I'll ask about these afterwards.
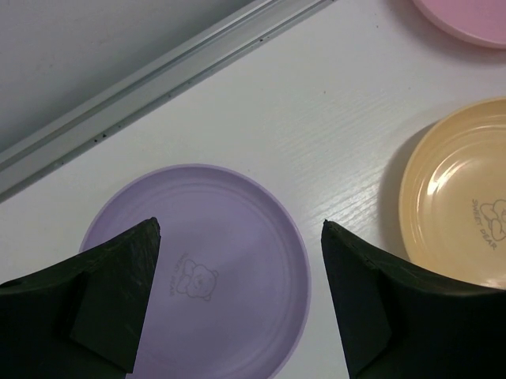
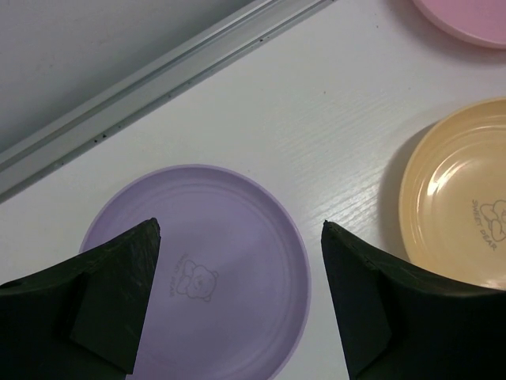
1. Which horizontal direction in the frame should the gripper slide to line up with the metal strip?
left
